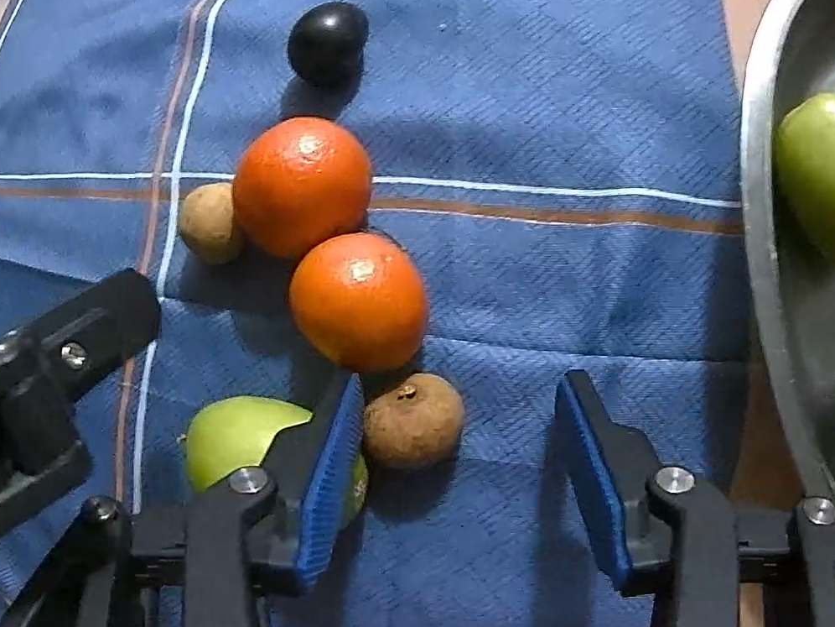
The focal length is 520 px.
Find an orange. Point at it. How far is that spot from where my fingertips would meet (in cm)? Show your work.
Where the fingertips would meet: pixel (458, 393), depth: about 12.9 cm
Orange: pixel (305, 176), depth: about 11.9 cm
Ahead = object depth - fingertip depth = 11.9 - 12.9 = -1.0 cm
Right of the fingertips: about -3.7 cm
Down from the fingertips: about -5.4 cm
Distance = sqrt(ahead^2 + right^2 + down^2) = sqrt((-1.0)^2 + (-3.7)^2 + (-5.4)^2) = 6.6 cm
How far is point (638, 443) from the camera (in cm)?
8.9
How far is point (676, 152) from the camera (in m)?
0.14
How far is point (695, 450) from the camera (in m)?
0.12
